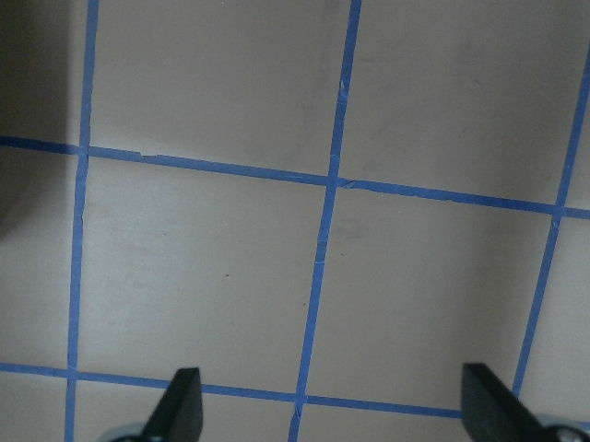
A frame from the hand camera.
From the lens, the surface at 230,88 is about 428 millimeters away.
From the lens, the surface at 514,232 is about 461 millimeters away.
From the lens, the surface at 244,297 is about 466 millimeters away.
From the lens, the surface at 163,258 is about 455 millimeters away.
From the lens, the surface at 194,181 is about 443 millimeters away.
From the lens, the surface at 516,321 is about 479 millimeters away.
